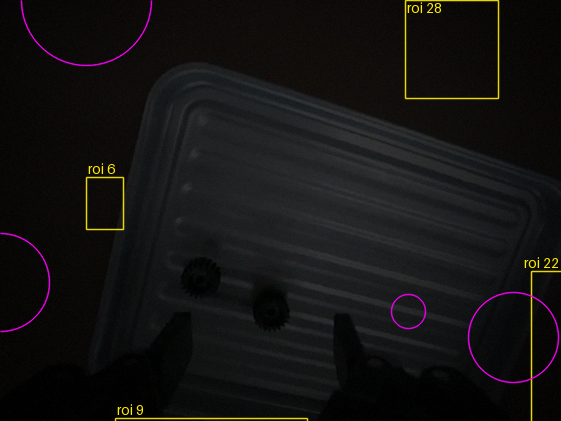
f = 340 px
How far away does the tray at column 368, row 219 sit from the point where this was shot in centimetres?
20 cm

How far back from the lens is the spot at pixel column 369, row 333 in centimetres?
21 cm

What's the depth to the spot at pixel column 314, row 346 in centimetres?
21 cm

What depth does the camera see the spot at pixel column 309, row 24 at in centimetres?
18 cm

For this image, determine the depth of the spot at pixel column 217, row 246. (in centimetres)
20 cm

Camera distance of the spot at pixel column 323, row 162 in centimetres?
19 cm

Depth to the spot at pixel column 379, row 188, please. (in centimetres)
20 cm

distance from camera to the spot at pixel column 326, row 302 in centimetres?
21 cm

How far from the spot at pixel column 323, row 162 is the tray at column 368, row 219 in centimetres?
4 cm

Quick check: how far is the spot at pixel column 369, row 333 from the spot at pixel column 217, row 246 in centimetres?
11 cm

